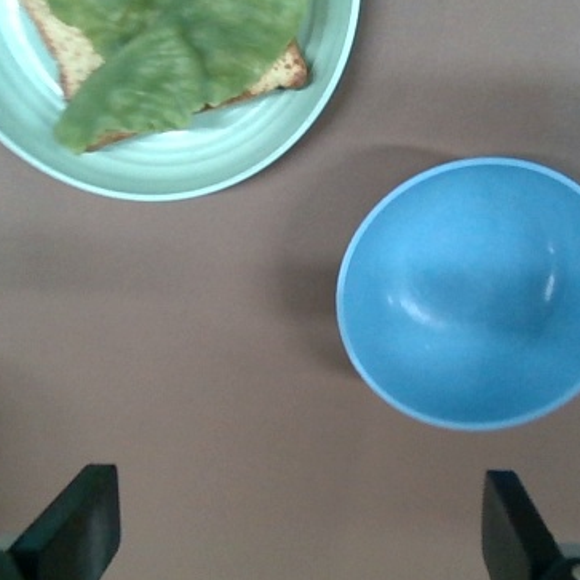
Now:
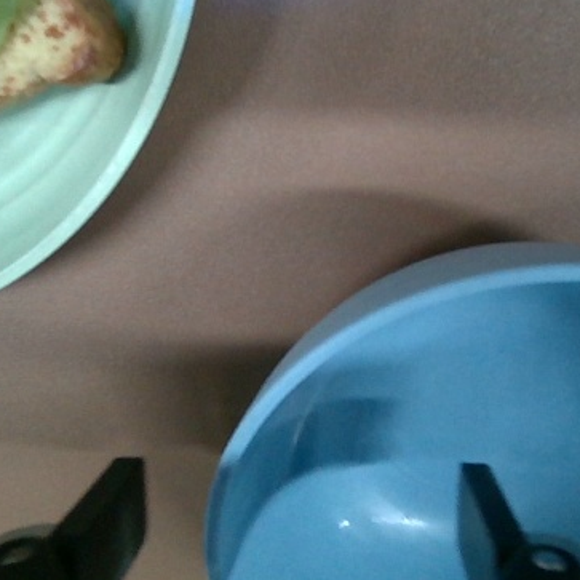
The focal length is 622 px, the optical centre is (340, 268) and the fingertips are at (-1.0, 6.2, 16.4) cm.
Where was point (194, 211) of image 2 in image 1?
[323, 156]
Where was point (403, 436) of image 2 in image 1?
[417, 258]
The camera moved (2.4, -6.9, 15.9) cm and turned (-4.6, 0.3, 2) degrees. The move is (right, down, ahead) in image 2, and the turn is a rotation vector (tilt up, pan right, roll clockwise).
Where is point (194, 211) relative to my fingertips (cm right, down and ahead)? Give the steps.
Match in image 1: (323, 156)
Lens distortion: small
Corrected for the turn = (323, 156) rotated by (4.6, -0.3, -2) degrees = (315, 104)
Parallax in x = 315 - 194 = 121 px
Pixels from centre = 315 - 340 = -25 px
Depth = (focal length * move right - pixels from centre * move ahead) / parallax = (622 * 2.4 - (-25) * 15.9) / 121 = (1492.8 - (-397.5)) / 121 = 1890.3 / 121 = 15.6 cm
Right of the camera = (x - centre x) * depth / focal length = (194 - 340) * 15.6 / 622 = -3.7 cm
Down from the camera = (y - centre y) * depth / focal length = (211 - 268) * 15.6 / 622 = -1.4 cm
From the fingertips = (right, down, depth) - fingertips = (-3.7, -1.4, 15.6) - (-1.0, 6.2, 16.4) = (-2.7, -7.6, -0.8) cm
Between the fingers? no
